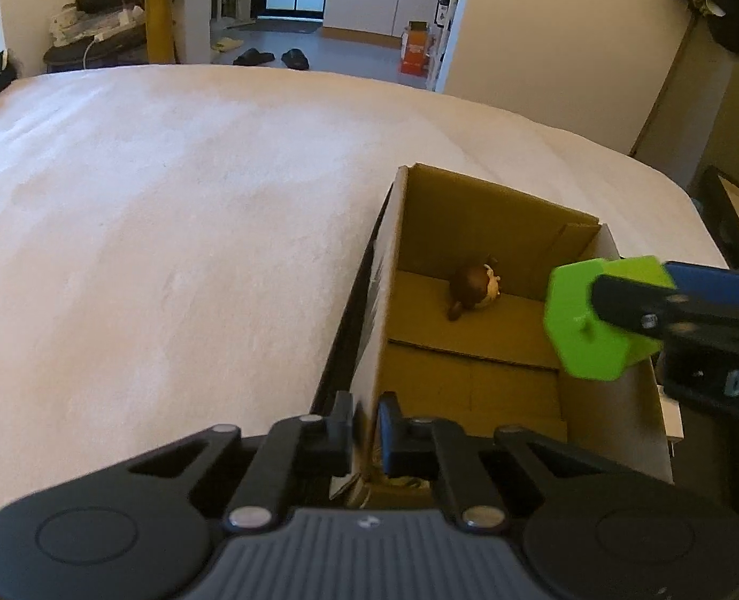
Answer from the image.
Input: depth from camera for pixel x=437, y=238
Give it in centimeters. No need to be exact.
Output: Maybe 27 cm.
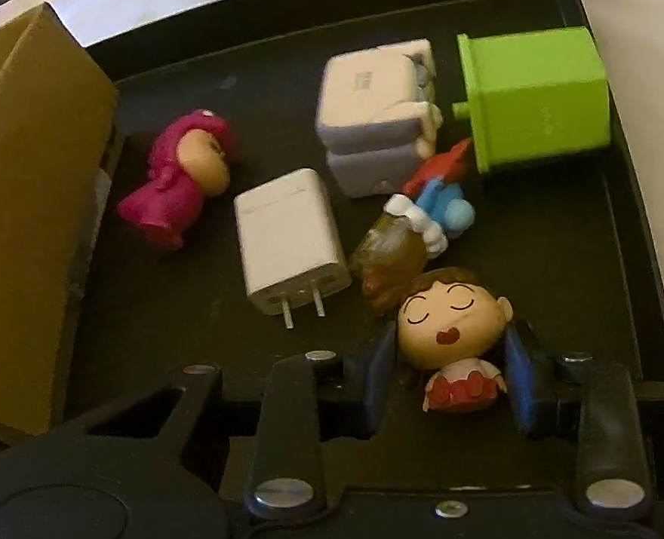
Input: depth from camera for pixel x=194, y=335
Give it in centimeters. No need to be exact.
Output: Maybe 22 cm.
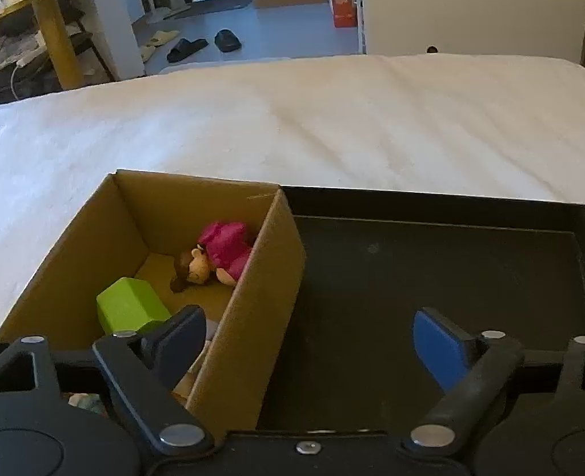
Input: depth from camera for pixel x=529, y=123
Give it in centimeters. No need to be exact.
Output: Maybe 45 cm.
